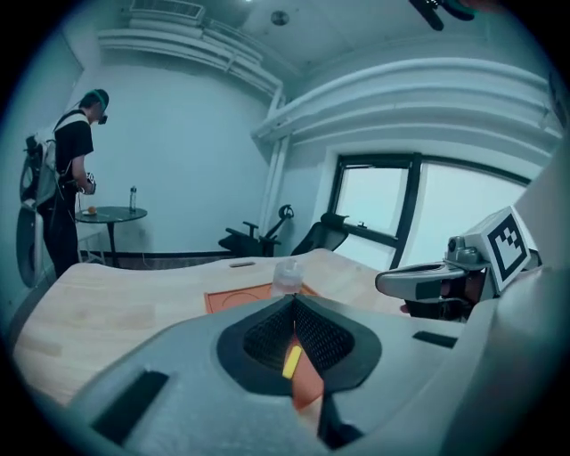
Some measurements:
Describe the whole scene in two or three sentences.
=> A wide fisheye view shows a light wooden table in a pale room, with a dark gripper in the foreground and another gripper bearing a black-and-white square marker at the right. On the table are an orange tray and a clear object. In the background, a person in dark clothes wearing a headset stands by a small round table, with pipes along the walls and bright windows to the right.
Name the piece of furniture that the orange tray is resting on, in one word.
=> Table
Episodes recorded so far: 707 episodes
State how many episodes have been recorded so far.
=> 707 episodes
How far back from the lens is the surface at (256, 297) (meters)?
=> 0.27 m
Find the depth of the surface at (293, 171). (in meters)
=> 1.80 m
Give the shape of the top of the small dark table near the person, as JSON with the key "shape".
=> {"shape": "round"}
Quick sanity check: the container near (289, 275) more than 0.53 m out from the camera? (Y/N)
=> N
